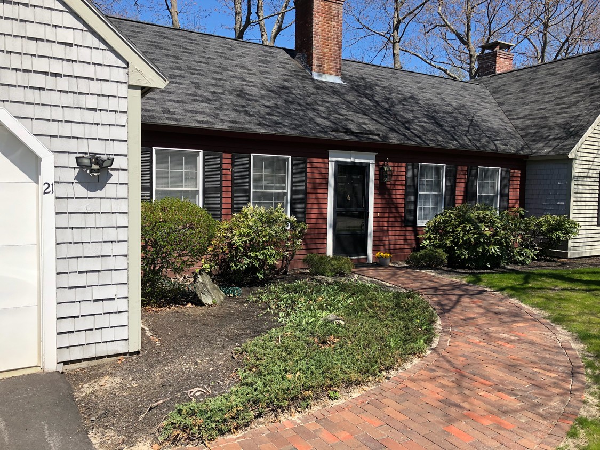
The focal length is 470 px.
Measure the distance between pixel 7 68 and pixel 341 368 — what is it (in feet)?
13.9

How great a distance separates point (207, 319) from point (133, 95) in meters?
3.08

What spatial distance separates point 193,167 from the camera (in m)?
9.05

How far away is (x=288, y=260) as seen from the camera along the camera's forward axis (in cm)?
964

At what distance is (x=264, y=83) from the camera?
437 inches

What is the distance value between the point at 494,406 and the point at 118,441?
10.3 ft

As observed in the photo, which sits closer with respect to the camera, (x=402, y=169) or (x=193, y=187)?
(x=193, y=187)

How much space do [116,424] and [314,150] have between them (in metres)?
7.56

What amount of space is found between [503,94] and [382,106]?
21.3 ft

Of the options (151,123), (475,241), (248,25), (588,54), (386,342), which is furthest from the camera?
(248,25)

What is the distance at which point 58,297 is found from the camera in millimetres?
4707

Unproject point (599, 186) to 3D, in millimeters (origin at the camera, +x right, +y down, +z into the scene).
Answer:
(8772, -1116, 13852)

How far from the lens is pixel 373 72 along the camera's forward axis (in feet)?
45.9

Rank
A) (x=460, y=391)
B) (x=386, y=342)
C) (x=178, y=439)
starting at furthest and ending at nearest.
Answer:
1. (x=386, y=342)
2. (x=460, y=391)
3. (x=178, y=439)

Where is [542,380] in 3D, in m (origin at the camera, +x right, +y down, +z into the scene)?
(2.43, 1.57, 4.75)

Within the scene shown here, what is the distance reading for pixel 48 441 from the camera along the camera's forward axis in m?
3.47

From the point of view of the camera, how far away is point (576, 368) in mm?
5074

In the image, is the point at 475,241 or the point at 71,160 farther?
the point at 475,241

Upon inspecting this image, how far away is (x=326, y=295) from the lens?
24.7ft

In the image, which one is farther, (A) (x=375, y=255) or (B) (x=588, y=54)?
(B) (x=588, y=54)

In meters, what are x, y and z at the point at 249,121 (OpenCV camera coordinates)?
(-1.01, -2.06, 9.44)

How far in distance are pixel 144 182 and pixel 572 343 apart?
23.2ft

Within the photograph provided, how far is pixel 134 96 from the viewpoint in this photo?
16.6ft
